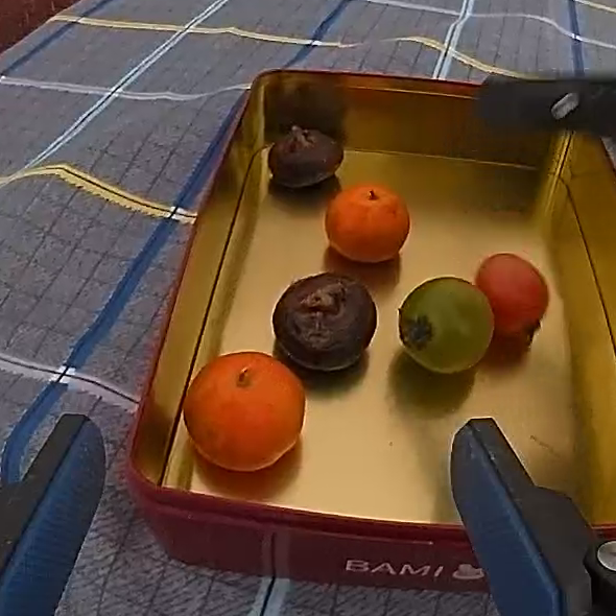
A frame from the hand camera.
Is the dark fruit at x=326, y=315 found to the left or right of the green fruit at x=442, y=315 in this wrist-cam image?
left
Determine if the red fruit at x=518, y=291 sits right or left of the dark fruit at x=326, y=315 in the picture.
right
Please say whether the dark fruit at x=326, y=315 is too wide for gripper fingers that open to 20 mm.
Yep
